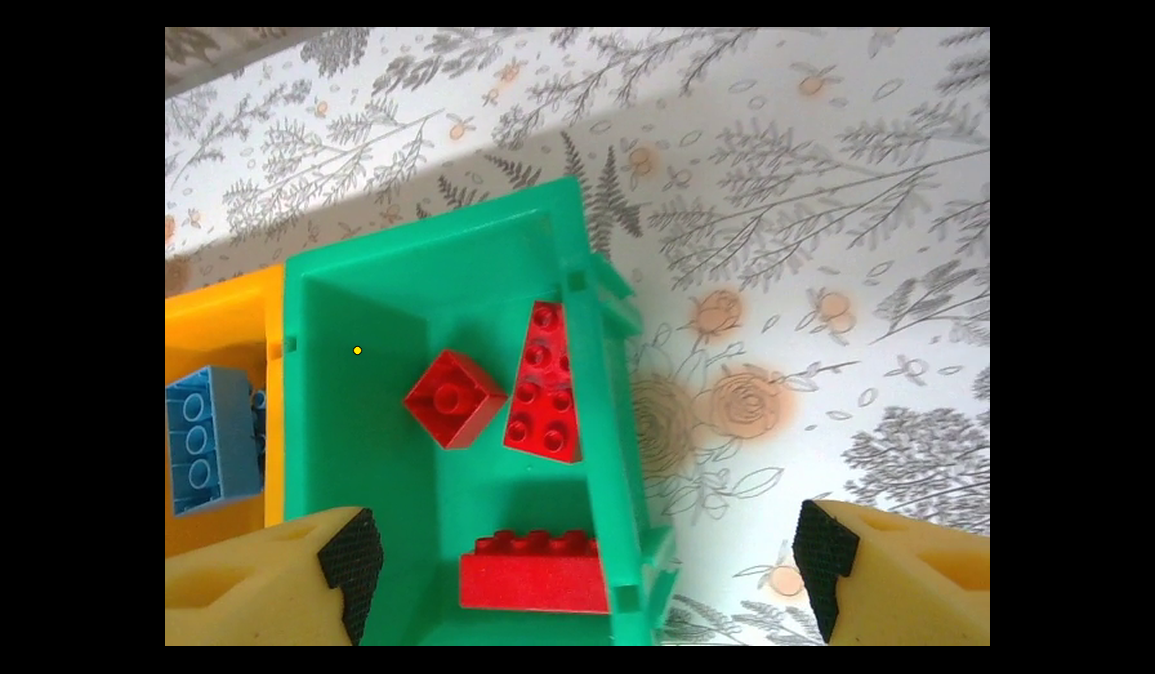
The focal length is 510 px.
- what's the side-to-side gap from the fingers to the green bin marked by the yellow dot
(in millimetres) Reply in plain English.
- To line the gripper up with the green bin marked by the yellow dot, it needs to move 94 millimeters left.
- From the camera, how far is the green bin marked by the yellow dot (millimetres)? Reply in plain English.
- The camera is separated from the green bin marked by the yellow dot by 210 millimeters.
